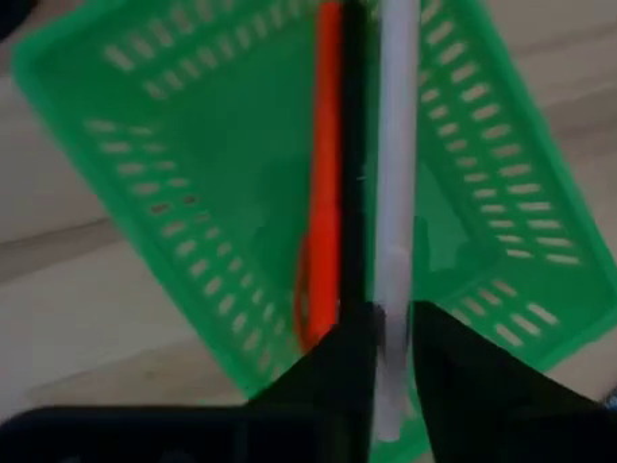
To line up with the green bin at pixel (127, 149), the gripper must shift left.
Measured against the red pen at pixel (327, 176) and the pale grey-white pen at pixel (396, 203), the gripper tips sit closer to the pale grey-white pen.
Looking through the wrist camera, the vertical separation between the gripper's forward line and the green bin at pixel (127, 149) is 1.5in up.
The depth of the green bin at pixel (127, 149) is 5.3in.
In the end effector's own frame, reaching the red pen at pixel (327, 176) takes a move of 0.9in left, 1.0in up and 2.5in forward.
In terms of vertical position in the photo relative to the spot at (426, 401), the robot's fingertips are further up.
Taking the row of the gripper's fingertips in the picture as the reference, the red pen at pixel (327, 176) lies above it.
